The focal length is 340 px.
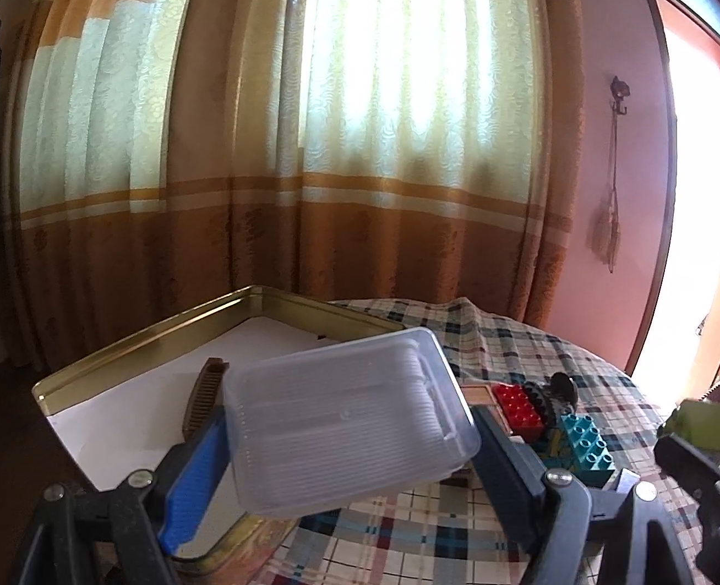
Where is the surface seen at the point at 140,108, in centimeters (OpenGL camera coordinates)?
(-56.7, 50.2, -65.2)

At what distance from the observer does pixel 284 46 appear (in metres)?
0.605

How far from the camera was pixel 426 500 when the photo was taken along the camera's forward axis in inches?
7.44

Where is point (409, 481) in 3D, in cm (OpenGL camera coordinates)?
(1.5, -5.5, -8.8)

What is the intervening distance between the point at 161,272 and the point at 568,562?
2.913 feet

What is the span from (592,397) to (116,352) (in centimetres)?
47.2

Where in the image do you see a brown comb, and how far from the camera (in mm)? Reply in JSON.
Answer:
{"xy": [202, 400], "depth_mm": 222}

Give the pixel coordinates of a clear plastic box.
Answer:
(348,417)

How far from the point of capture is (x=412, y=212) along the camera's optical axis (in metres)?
0.727

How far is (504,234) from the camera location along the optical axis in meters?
0.706

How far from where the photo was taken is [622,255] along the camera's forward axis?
2.563ft

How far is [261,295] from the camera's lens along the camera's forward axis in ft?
1.266

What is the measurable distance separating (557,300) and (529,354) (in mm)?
576

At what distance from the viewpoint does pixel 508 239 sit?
0.700 m

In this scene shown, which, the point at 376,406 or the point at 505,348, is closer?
the point at 376,406

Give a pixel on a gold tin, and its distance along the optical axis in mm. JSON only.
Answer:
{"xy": [150, 340], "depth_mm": 258}

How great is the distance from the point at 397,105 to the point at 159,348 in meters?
0.650

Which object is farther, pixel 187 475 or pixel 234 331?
pixel 234 331

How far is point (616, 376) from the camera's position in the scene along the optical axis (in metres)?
0.330
